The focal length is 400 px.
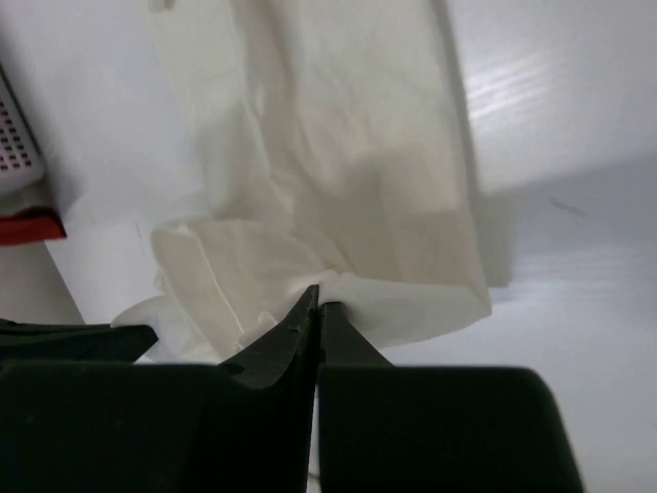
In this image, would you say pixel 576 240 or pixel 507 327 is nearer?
pixel 576 240

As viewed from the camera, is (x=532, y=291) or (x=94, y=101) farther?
(x=94, y=101)

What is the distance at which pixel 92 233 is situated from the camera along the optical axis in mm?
518

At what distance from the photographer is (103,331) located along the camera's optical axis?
0.25 meters

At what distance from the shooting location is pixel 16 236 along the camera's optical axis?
531 mm

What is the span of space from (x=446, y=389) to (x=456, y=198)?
0.20m

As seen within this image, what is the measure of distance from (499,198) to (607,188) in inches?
1.86

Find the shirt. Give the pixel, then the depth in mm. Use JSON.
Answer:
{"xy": [349, 154], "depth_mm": 246}

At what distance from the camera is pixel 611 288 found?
0.634 ft

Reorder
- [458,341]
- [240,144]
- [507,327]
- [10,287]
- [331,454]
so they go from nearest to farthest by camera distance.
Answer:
[331,454] → [507,327] → [458,341] → [240,144] → [10,287]

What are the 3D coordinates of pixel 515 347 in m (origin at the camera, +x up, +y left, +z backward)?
(-0.061, -0.104, -0.233)

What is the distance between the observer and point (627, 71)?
161mm

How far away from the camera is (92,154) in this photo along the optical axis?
0.44 metres

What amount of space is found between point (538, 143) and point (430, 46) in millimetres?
71

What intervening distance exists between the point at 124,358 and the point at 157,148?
7.75 inches

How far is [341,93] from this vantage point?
23.6 centimetres

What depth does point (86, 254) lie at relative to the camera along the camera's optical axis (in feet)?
1.82

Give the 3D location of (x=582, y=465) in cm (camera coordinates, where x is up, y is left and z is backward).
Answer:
(-13.2, -14.5, -23.6)
